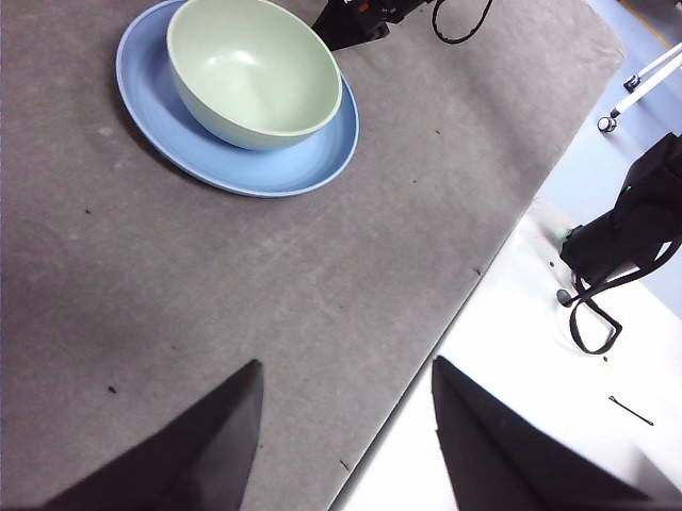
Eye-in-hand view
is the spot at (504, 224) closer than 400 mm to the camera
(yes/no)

no

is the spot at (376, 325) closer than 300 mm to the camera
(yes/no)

no

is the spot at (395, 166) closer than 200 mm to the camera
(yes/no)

no

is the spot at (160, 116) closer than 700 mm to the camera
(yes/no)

yes

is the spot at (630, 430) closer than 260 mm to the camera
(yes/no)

no

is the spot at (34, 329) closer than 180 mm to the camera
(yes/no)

no

